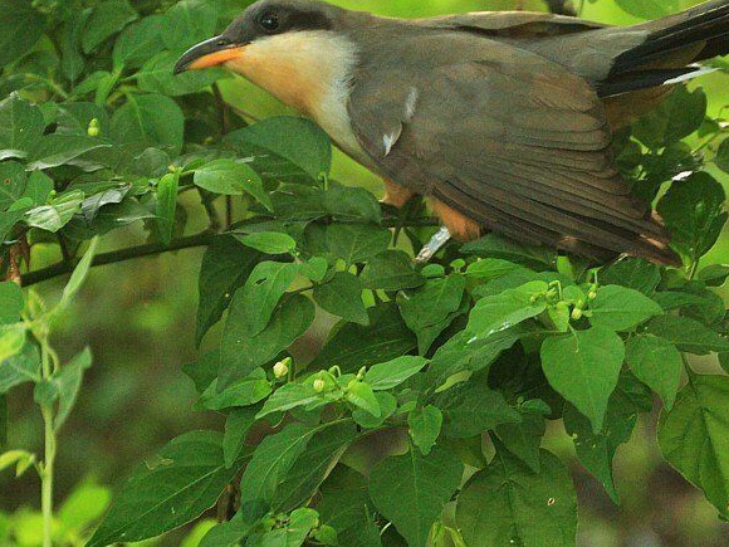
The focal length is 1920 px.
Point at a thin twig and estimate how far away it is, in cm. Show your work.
Location: (116, 258)
Edge pixels: (20, 278), (211, 235)
Span in pixels = √((211 - 20)² + (278 - 235)²) = 196 px
Actual span ≈ 7.1 cm
Depth = focal length × actual span / span in pixels = 1920 × 7.1 / 196 = 69.6 cm
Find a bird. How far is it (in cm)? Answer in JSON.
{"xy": [519, 93], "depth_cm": 75.9}
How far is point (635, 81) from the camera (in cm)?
76.7
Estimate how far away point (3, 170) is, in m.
0.648
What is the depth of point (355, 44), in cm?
81.5
